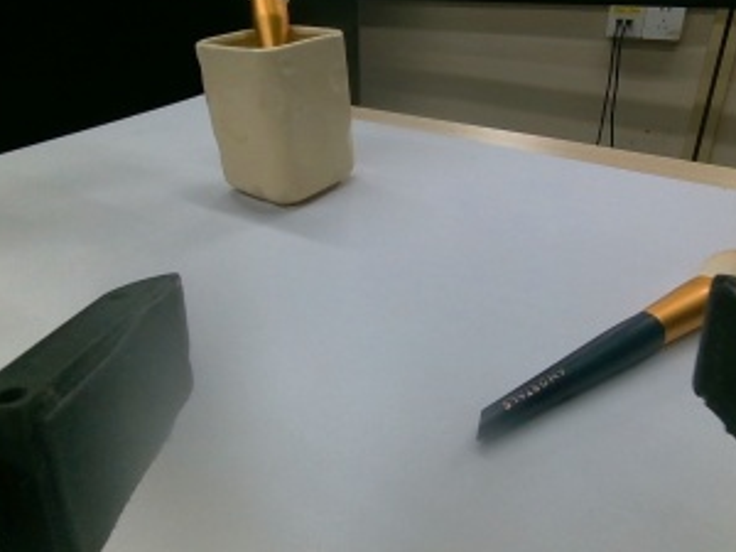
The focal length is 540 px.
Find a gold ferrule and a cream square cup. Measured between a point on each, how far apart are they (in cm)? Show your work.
Gold ferrule: pixel (678, 310), depth ≈ 23.7 cm
Cream square cup: pixel (278, 94), depth ≈ 33.6 cm
Difference across the image ≈ 23.6 cm
Depth difference = 33.6 - 23.7 = 9.9 cm
Distance = sqrt(difference across the image^2 + depth difference^2) = sqrt(23.6^2 + 9.9^2) = 25.6 cm
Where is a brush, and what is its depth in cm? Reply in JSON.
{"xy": [634, 339], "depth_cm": 22.3}
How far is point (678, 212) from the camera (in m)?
0.346
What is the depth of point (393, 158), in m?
0.452
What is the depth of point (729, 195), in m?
0.363
